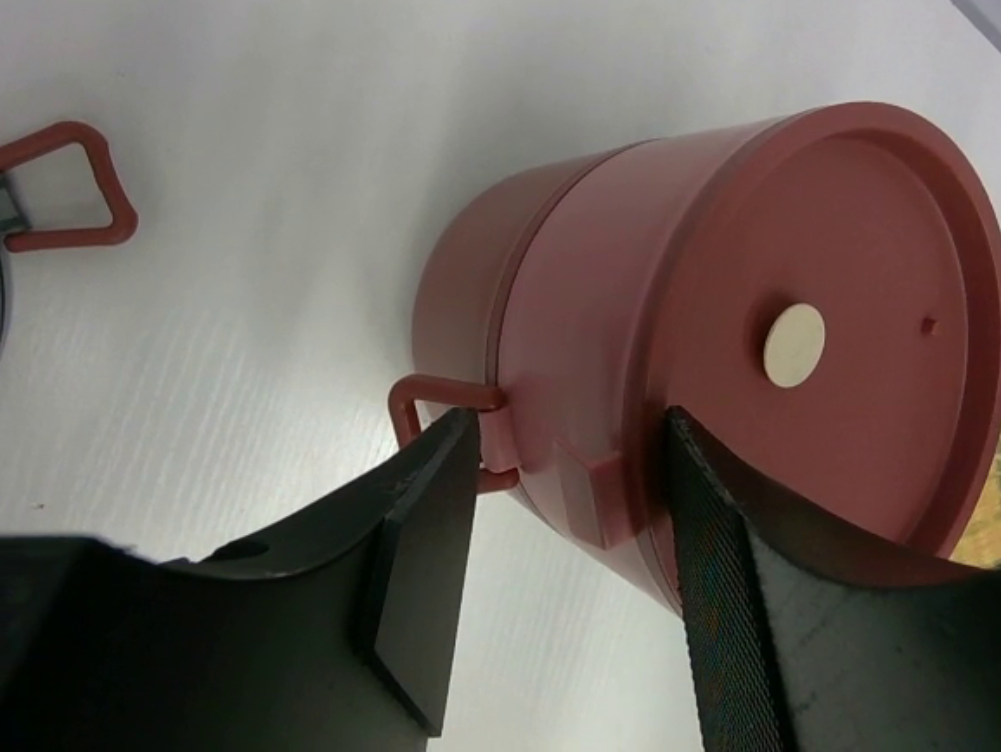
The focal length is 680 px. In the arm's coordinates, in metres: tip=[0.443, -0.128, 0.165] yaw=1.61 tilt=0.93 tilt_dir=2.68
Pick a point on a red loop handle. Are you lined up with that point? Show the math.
Red loop handle: pixel (45, 141)
Going straight down, the gripper lands at: (565, 424)
Gap right in the picture ≈ -0.101 m
Gap up in the picture ≈ 0.075 m
Picture right, in the arm's axes = (cos(yaw), sin(yaw)) = (cos(1.61), sin(1.61)) = (-0.039, 0.999)
Picture up, in the arm's axes = (-sin(yaw), cos(yaw)) = (-0.999, -0.039)
Move = gap right × picture right + gap up × picture up = -0.101 × (-0.039, 0.999) + 0.075 × (-0.999, -0.039) = (-0.071, -0.104) m
Target = tip + move = (0.443, -0.128) + (-0.071, -0.104) = (0.372, -0.232) m
Length of the move = √((-0.071)² + (-0.104)²) = 0.126 m
Lined up (within 0.02 m)? 0.126 ≥ 0.02, so no
